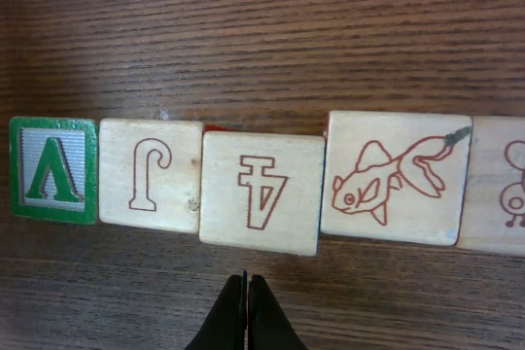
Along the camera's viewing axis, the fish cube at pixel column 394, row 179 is 70mm out.
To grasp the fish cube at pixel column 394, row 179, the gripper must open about 30mm.
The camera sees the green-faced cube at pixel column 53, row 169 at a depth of 89mm.
